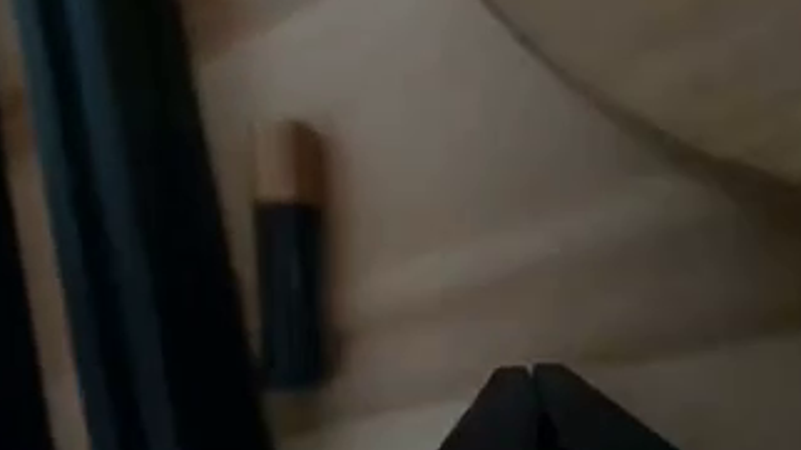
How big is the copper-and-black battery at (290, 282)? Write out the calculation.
Physical size ≈ 4.3 cm
Edges: (288, 122), (292, 388)
Apparent size = sqrt((292 - 288)^2 + (388 - 122)^2) = 266 px
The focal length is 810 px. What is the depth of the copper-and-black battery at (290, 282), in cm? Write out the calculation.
Distance from the camera = focal length * physical size / apparent size = 810 * 4.3 / 266 = 13.1 cm
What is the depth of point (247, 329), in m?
0.139
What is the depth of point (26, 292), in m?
0.167
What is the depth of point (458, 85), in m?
0.122
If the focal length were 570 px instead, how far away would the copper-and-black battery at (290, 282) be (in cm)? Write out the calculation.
Distance from the camera = focal length * physical size / apparent size = 570 * 4.3 / 266 = 9.2 cm
